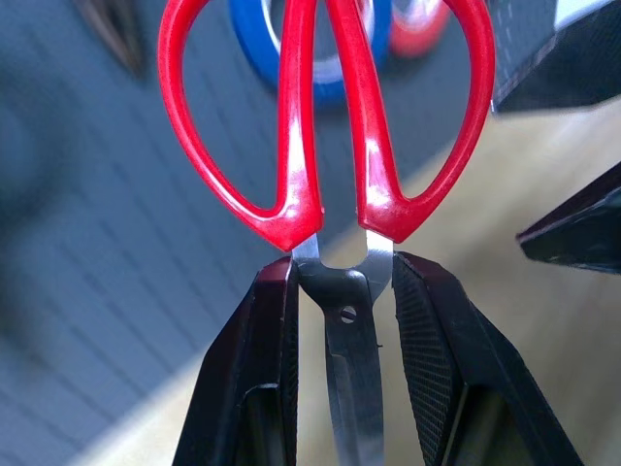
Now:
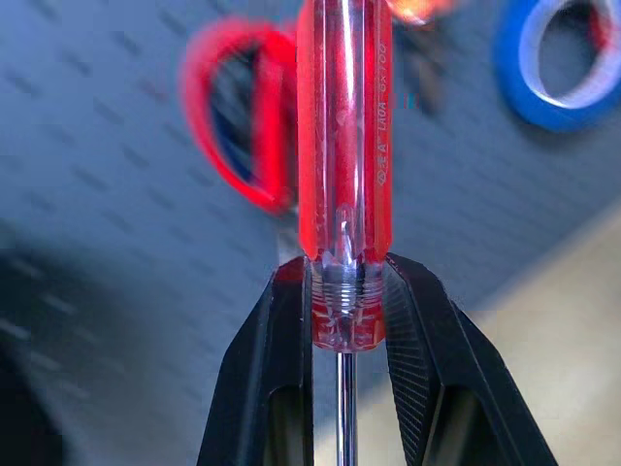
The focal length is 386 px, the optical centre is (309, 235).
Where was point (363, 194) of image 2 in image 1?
moved
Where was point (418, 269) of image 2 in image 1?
on the gripper
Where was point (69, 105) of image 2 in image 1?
out of view
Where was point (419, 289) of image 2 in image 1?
on the gripper
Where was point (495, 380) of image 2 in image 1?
on the gripper
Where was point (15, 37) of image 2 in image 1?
out of view
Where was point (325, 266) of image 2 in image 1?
moved
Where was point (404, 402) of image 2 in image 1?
on the gripper
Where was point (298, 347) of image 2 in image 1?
on the gripper
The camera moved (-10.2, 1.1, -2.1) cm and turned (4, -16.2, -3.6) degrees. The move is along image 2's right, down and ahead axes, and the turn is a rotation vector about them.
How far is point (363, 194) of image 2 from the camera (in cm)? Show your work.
Same point in image 1: it moved, so can't triangulate
Estimated depth ≈ 9.4 cm
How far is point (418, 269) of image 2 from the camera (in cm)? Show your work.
Same point in image 1: it moves with the camera, so can't triangulate
Estimated depth ≈ 8.9 cm
